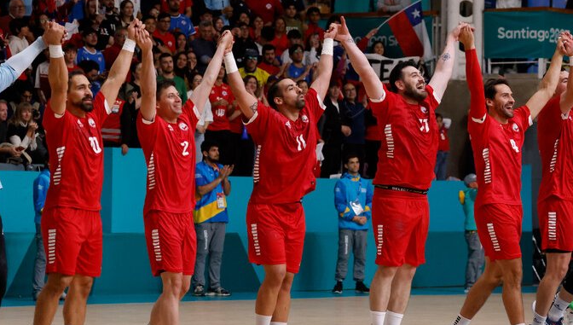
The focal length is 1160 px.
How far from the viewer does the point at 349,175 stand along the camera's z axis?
18247 millimetres

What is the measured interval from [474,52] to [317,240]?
30.5ft

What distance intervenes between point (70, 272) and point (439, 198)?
1252 centimetres

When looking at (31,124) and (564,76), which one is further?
(31,124)

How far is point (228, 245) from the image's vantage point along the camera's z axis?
59.2ft

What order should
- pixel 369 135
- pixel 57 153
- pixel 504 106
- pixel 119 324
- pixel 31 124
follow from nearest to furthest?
pixel 57 153, pixel 504 106, pixel 119 324, pixel 31 124, pixel 369 135

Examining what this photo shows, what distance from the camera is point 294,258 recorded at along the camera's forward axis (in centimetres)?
942

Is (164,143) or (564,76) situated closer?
(164,143)

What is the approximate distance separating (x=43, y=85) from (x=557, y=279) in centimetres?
973

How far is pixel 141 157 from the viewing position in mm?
17079

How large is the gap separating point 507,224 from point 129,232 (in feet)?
27.2

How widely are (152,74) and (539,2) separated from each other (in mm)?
18733

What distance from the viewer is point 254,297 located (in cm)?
1723

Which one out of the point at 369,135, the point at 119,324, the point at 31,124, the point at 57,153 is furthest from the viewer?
the point at 369,135

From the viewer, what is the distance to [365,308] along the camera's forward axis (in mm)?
15461

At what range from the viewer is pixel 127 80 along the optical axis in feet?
59.6

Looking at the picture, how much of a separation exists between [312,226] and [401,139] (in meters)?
9.43

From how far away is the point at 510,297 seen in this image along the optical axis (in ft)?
31.8

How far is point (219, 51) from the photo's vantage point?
9432 millimetres

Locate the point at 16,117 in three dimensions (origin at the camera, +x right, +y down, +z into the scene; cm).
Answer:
(-383, -64, 1651)

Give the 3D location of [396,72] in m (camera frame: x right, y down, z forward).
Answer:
(0.95, -0.78, 10.08)

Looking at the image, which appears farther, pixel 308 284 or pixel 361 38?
pixel 361 38

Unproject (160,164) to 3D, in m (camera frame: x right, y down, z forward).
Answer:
(-0.99, 0.01, 9.14)
